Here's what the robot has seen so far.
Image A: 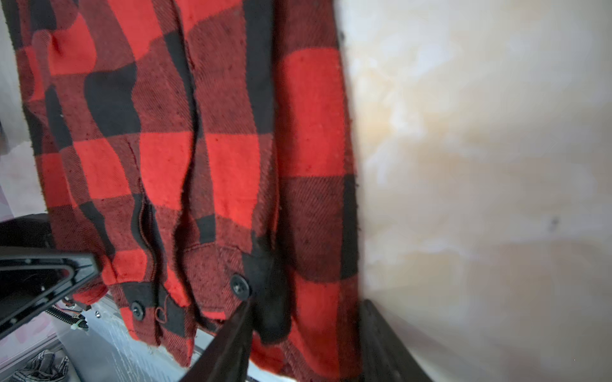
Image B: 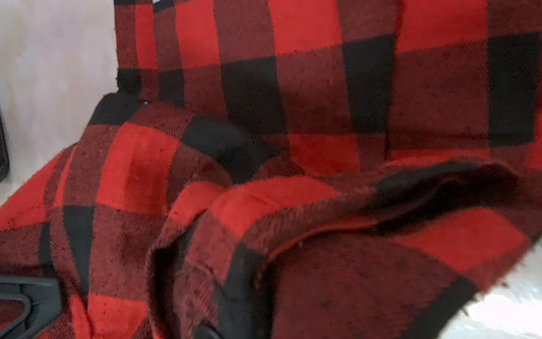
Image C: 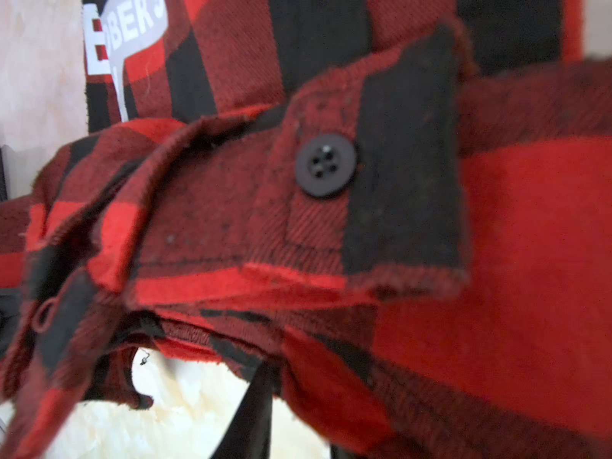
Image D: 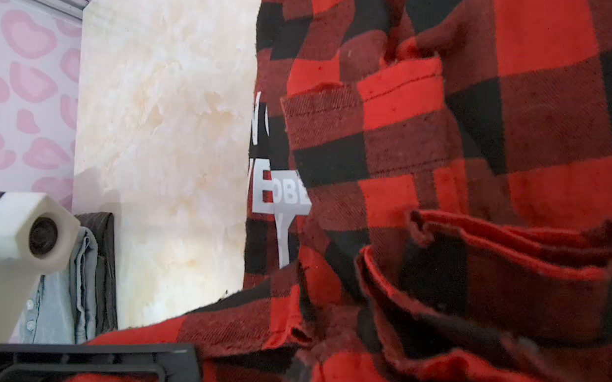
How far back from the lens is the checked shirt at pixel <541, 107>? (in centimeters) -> 13.7
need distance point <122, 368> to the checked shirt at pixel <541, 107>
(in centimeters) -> 18.8
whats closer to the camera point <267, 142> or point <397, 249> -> point <397, 249>
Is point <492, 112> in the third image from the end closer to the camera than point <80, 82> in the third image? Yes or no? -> yes
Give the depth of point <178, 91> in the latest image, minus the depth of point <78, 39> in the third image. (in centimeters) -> 15.8
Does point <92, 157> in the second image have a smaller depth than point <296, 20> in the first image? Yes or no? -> no
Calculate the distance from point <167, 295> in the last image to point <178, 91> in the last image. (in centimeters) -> 19.9
